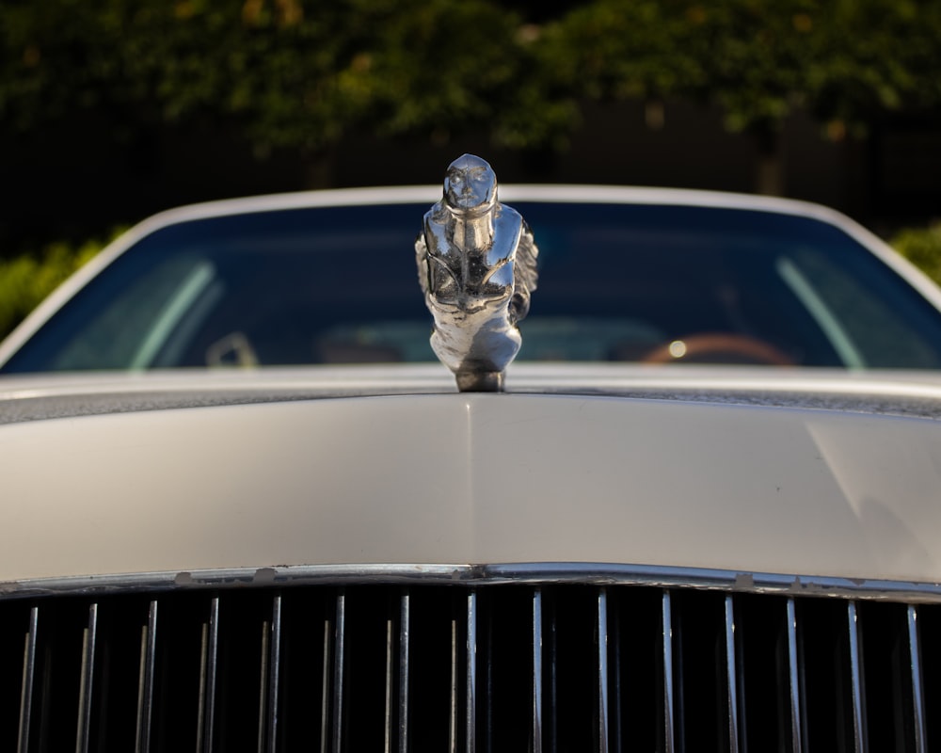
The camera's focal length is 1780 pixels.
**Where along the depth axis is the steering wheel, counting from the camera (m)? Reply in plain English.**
3.87 metres from the camera.

